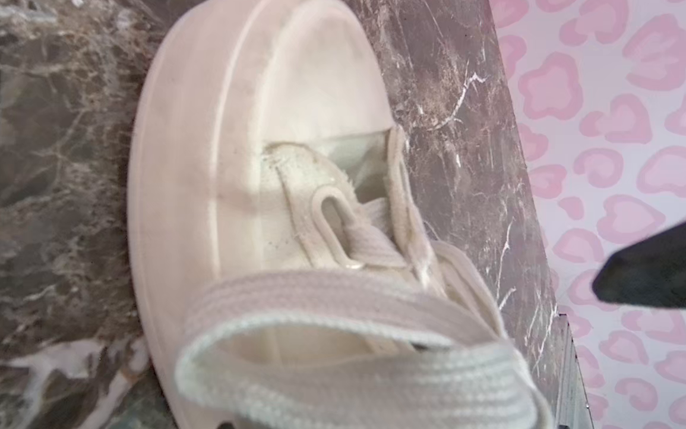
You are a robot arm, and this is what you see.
measured depth of the spot at (638,416) = 0.754 meters
the spot at (361,395) distance to camera = 0.076 meters
distance camera to the spot at (227,311) = 0.068 meters
the spot at (316,283)/the spot at (137,228) farther from lens = The spot at (137,228)
farther from viewpoint the spot at (29,422) vs the spot at (684,0) = The spot at (684,0)
d(the spot at (638,416), the spot at (316,283)) = 0.891 meters
